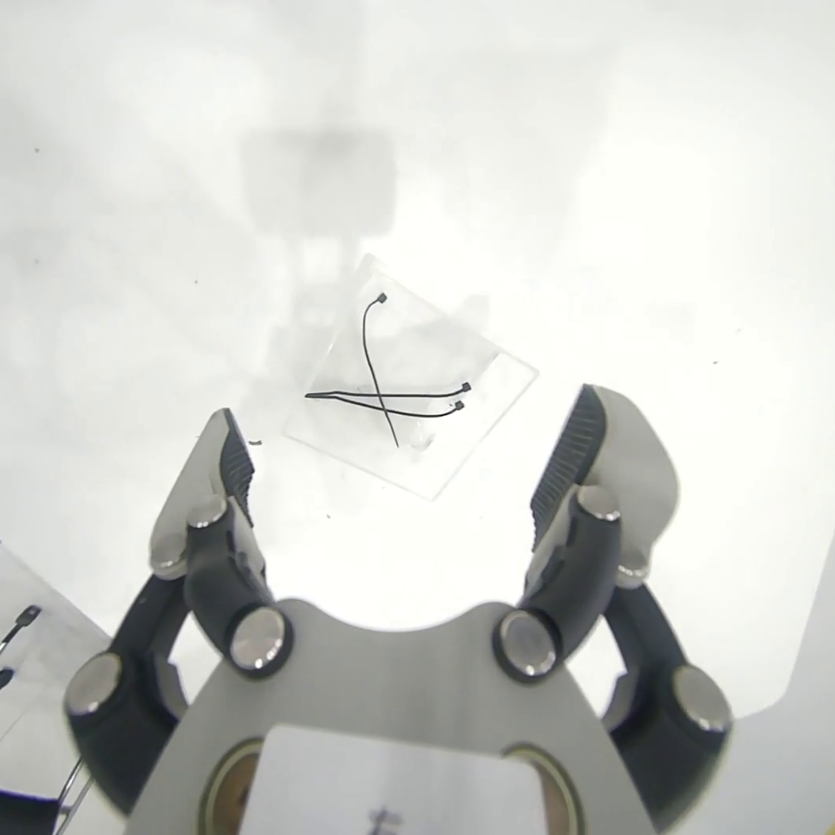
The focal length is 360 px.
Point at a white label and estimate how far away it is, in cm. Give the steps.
Pixel: (318, 781)
Opposite edges: (254, 780), (538, 780)
Size in the image = 538 - 254 = 284 px
Physical size ≈ 3.6 cm
Distance = focal length * physical size / size in the image = 360 * 3.6 / 284 = 4.6 cm
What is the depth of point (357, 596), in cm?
29.3
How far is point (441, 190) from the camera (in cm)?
16.8
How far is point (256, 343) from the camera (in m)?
0.20
